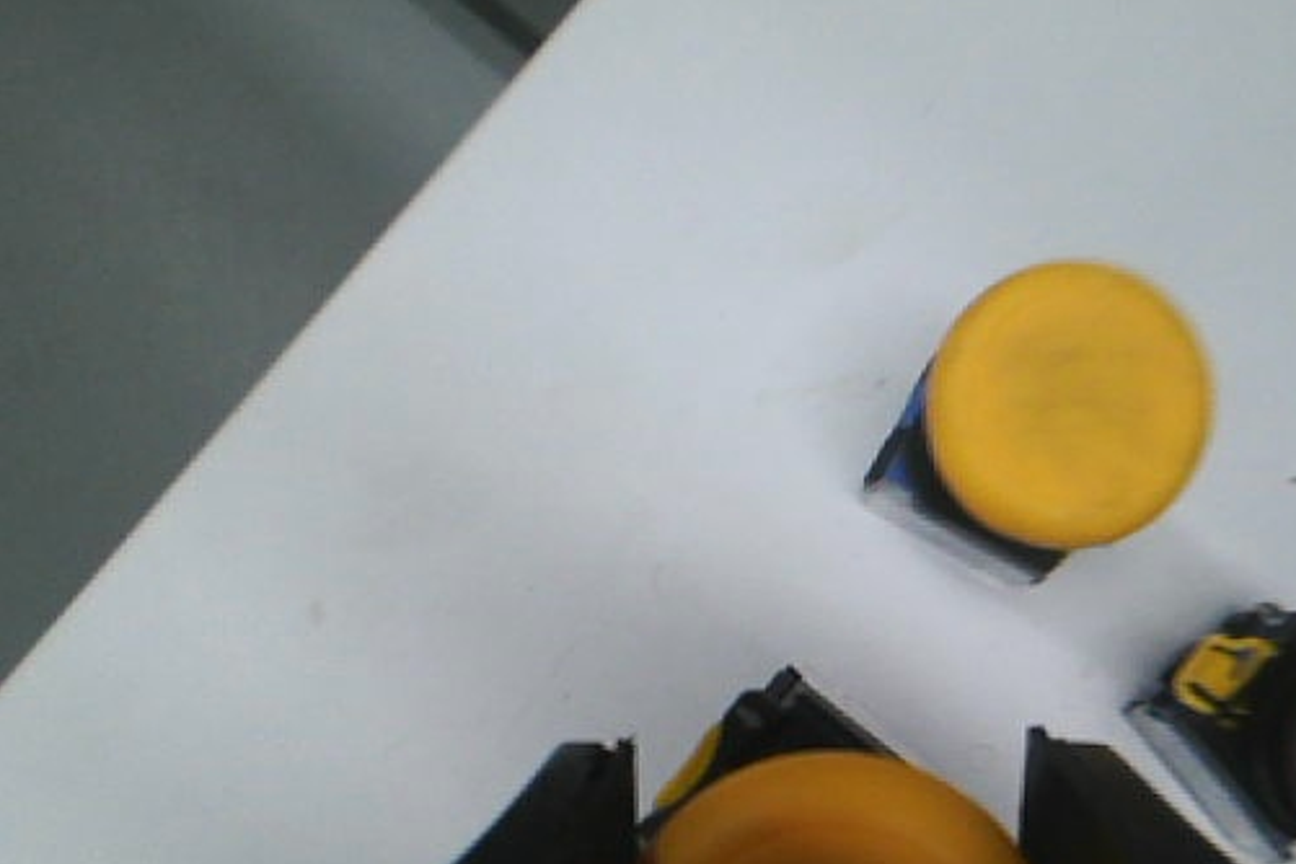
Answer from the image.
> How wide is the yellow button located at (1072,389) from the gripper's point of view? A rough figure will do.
Roughly 4 centimetres.
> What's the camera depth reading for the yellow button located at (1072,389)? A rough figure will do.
Roughly 16 centimetres.
